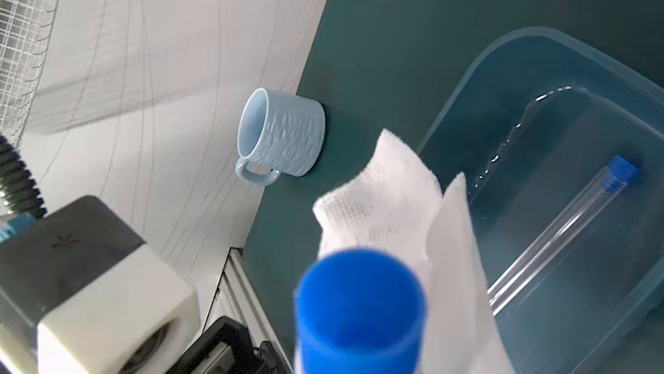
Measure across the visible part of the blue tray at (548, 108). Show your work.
Physical size ≈ 16.3 cm
Edge pixels: (439, 114), (643, 316)
Apparent size = √((643 − 439)² + (316 − 114)²) = 287 px
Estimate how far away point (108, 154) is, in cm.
60.7
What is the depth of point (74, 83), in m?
0.57
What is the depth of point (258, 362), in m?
0.15
